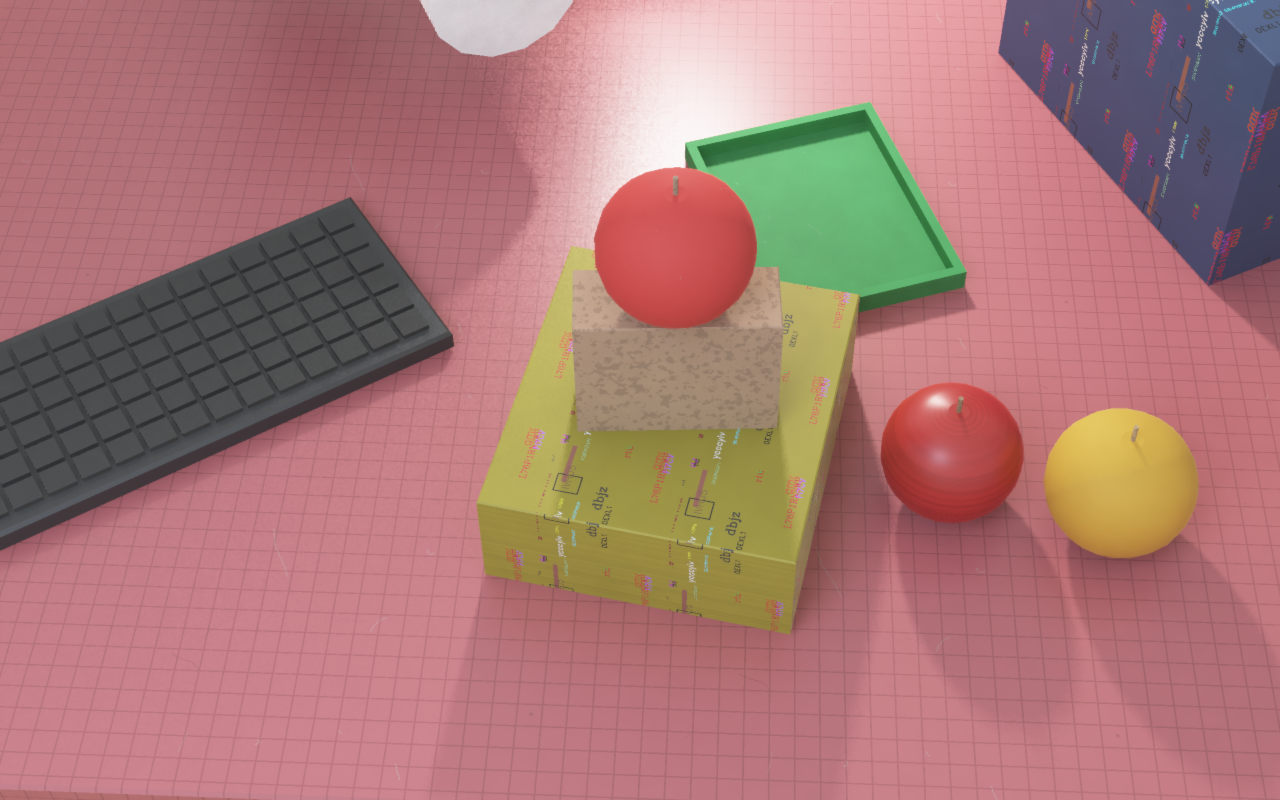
Estimate the true distance between the box seen at (677, 363) and the keyboard seen at (201, 363).
(A) 184 millimetres
(B) 293 millimetres
-> B
Give me the range from the camera to the surface at (1232, 681).
(A) 572 millimetres
(B) 1704 millimetres
(C) 988 millimetres
-> C
Where along the depth axis is the keyboard seen at (201, 363), counting from the camera?
(A) 546 millimetres
(B) 2241 millimetres
(C) 1106 millimetres
-> C
